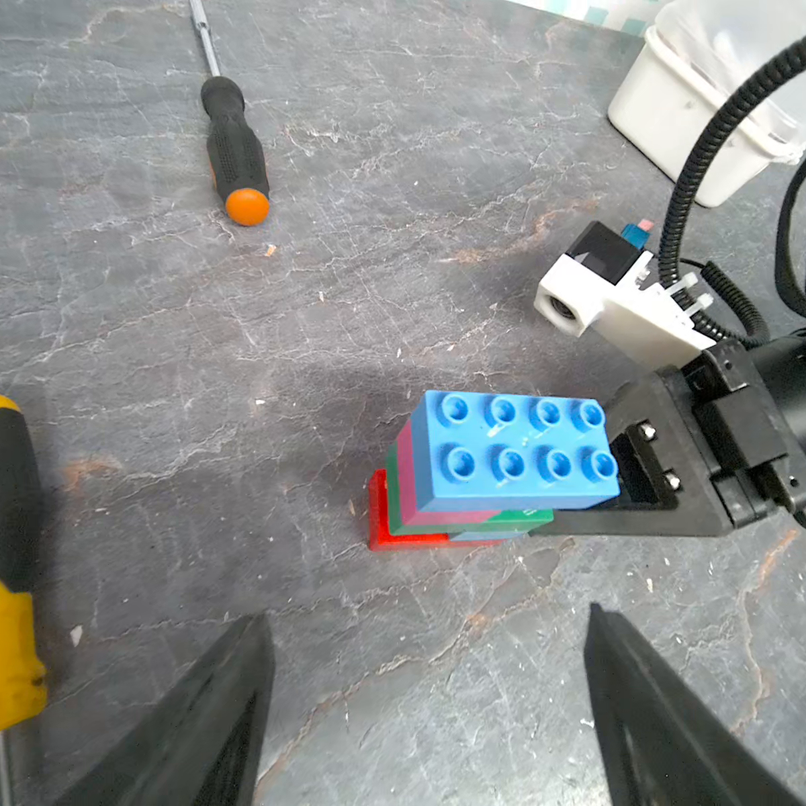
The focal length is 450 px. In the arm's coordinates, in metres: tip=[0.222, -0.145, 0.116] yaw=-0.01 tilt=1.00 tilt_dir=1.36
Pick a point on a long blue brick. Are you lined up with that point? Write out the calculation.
Long blue brick: pixel (516, 446)
Where the gripper would land if lowered vertically: (342, 652)
Error right in the picture ≈ 0.035 m
Error up in the picture ≈ 0.052 m
Picture right, in the arm's axes = (cos(yaw), sin(yaw)) = (cos(-0.01), sin(-0.01)) = (1.000, -0.010)
Picture up, in the arm's axes = (-sin(yaw), cos(yaw)) = (0.010, 1.000)
Move = error right * picture right + error up * picture up = 0.035 * (1.000, -0.010) + 0.052 * (0.010, 1.000) = (0.036, 0.052) m
Target = tip + move = (0.222, -0.145) + (0.036, 0.052) = (0.258, -0.093) m
Distance to move = sqrt(0.036^2 + 0.052^2) = 0.063 m
Lined up (within 0.02 m)? 0.063 >= 0.02, so no
